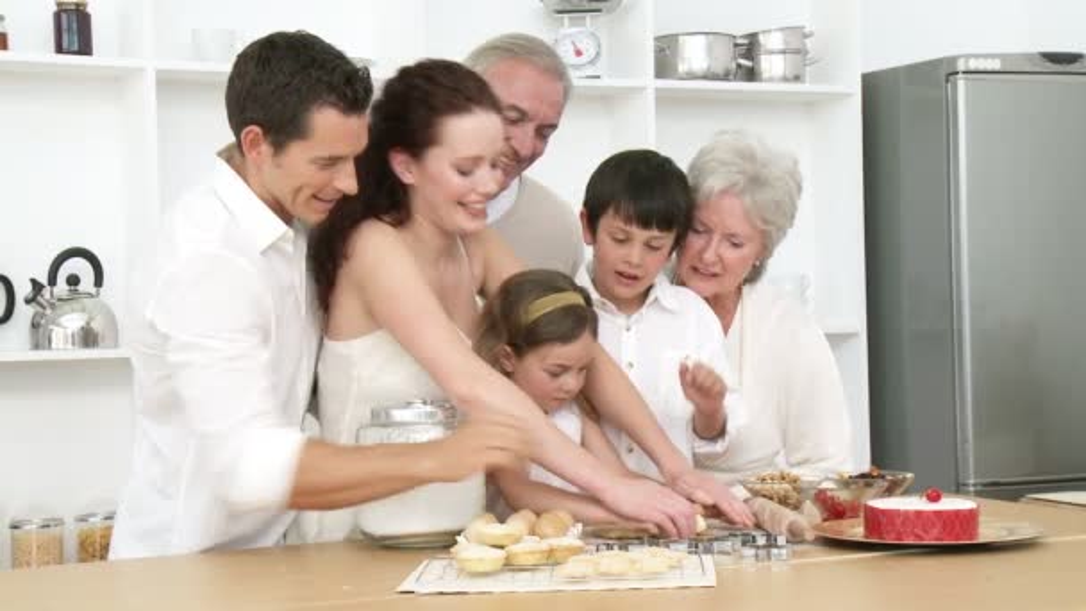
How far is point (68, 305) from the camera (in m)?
3.76
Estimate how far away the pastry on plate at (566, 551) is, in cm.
183.1
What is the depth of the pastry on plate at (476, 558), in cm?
176.0
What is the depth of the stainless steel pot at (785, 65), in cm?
455.1
